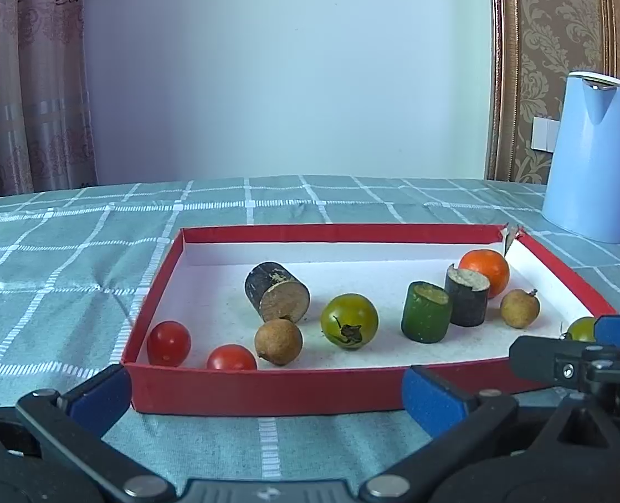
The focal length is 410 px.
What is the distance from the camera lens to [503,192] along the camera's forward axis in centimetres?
67.4

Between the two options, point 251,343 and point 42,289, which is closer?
point 251,343

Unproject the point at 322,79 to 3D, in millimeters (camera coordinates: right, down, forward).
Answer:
(42, -481, 1085)

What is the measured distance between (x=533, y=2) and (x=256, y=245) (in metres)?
1.042

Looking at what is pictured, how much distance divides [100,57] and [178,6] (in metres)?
0.304

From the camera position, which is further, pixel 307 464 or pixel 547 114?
pixel 547 114

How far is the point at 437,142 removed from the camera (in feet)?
3.657

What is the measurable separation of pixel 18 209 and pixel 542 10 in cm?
125.7

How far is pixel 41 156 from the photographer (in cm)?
100.1

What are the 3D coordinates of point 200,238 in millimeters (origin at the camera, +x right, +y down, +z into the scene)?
(-93, -12, 342)

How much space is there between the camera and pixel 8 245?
0.373 meters

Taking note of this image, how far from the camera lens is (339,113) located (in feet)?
3.667

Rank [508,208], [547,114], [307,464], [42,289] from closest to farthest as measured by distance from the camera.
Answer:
[307,464] → [42,289] → [508,208] → [547,114]

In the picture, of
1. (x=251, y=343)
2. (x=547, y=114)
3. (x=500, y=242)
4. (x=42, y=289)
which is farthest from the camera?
(x=547, y=114)

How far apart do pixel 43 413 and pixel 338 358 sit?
185 millimetres

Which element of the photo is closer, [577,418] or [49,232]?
[577,418]

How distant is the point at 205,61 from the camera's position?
1085 millimetres

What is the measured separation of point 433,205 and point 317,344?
0.363 metres

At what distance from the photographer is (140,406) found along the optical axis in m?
0.184

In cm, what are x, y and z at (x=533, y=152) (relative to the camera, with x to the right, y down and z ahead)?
(61.3, -27.1, 98.3)

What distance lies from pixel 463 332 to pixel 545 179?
95.9cm

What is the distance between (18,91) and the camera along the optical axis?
0.789 m

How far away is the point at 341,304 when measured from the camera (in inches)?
9.49
